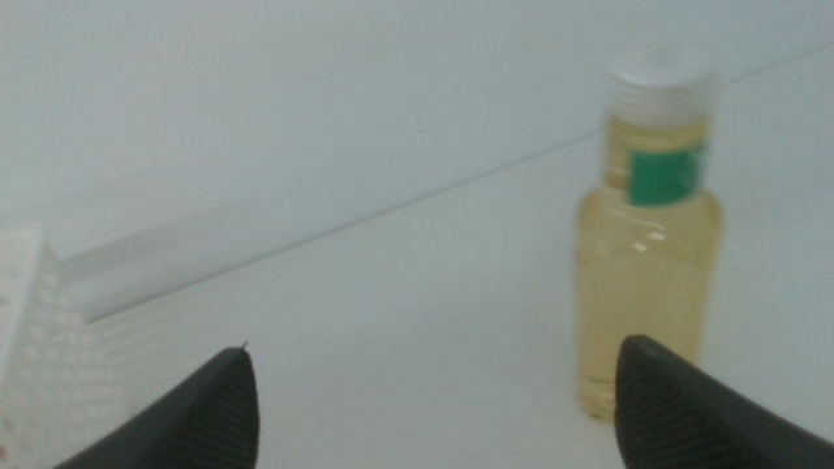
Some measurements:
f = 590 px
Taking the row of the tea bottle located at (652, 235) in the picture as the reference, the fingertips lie below it.
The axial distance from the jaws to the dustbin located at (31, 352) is 14.8 centimetres.
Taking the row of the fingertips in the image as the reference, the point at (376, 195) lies above it.
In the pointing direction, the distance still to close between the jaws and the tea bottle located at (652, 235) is 13.6 centimetres.
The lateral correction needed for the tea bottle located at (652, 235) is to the right.
